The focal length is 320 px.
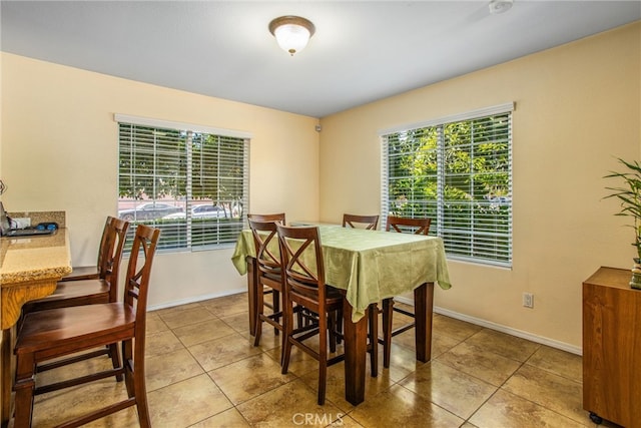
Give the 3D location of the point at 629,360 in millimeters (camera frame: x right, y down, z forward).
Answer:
(1619, 766, 1688)

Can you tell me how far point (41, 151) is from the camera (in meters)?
2.93

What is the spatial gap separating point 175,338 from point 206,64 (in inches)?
97.9

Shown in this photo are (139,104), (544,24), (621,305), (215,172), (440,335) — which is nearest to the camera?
(621,305)

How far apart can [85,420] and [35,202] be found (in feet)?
7.73

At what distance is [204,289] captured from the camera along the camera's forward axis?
3.93 m

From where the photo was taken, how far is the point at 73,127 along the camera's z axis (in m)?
3.08

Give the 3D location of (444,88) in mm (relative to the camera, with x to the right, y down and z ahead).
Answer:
(1292, -1307, 3365)

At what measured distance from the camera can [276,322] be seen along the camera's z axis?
2588 millimetres

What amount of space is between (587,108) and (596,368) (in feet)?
6.12

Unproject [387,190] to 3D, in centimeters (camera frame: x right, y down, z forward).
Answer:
(83, -29, 403)

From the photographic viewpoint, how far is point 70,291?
83.4 inches

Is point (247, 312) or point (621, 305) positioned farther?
point (247, 312)

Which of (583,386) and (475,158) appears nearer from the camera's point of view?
(583,386)

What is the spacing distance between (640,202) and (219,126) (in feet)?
13.2

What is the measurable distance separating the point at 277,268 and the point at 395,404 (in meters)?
1.20

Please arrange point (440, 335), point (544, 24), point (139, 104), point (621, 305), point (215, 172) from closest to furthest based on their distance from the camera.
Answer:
point (621, 305), point (544, 24), point (440, 335), point (139, 104), point (215, 172)

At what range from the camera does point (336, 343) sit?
2.61 m

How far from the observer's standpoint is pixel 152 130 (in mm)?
3543

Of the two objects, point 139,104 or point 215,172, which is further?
point 215,172

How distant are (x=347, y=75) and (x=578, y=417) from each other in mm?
3130

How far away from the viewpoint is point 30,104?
2881 millimetres

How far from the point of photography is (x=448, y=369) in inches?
90.9
